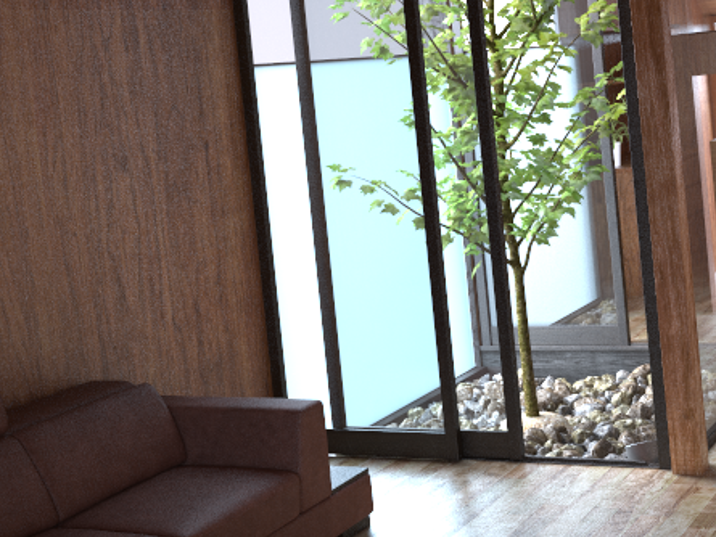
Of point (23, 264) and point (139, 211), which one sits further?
point (139, 211)

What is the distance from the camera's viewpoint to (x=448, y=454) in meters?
5.34

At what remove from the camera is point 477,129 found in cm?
515

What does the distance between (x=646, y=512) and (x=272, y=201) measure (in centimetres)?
186

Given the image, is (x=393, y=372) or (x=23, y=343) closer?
(x=23, y=343)

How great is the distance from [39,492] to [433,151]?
6.76ft

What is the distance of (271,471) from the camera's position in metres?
4.24

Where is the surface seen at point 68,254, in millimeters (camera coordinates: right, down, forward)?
(-931, -44, 4554)

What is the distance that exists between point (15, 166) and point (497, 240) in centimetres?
178

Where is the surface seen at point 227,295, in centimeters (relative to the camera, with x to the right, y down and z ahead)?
(-49, 10, 538)

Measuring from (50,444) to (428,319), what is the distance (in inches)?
69.0

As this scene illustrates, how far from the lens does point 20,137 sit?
4354 mm

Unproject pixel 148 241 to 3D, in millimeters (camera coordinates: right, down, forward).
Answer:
(-728, -92, 4942)

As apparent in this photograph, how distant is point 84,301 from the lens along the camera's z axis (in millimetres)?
4621

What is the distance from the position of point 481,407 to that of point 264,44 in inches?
62.9

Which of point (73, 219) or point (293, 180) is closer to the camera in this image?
point (73, 219)

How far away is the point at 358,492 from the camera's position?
4.58 m

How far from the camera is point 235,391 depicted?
17.8 feet

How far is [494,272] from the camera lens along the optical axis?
17.0 feet

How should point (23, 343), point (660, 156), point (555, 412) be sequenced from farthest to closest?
point (555, 412) > point (660, 156) > point (23, 343)

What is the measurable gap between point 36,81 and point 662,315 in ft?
7.25

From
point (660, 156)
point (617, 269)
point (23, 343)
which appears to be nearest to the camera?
point (23, 343)

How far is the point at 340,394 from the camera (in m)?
5.53
